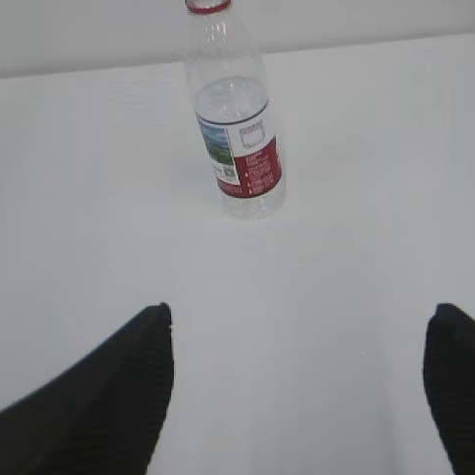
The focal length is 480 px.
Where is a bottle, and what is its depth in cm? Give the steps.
Location: (224, 59)
Endpoints: (196, 114), (268, 100)
Apparent size = sqrt((268 - 196)**2 + (114 - 100)**2) = 73 px
Physical size ~ 5.8 cm
Distance from the camera = focal length * physical size / apparent size = 480 * 5.8 / 73 = 38.1 cm
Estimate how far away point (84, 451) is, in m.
0.07
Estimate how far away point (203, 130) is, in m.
0.40
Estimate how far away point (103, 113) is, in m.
0.60
